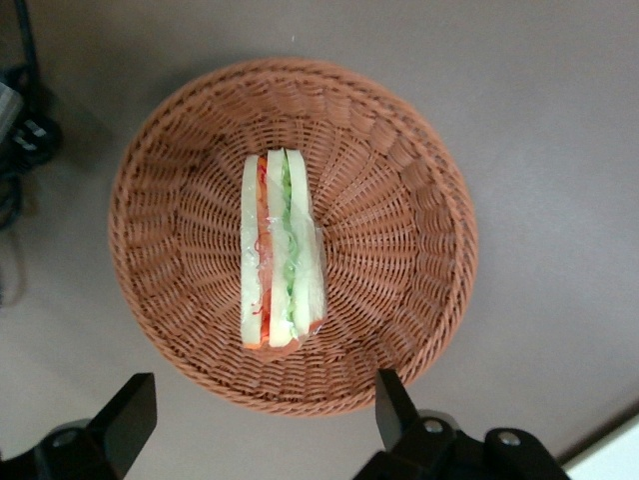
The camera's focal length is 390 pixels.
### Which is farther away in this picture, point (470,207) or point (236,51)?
Looks like point (236,51).

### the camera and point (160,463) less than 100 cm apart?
Yes.

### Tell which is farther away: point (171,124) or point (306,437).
Point (306,437), it's more distant.

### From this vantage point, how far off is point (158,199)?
33 cm or so.

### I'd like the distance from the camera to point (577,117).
Estimated at 30 cm.

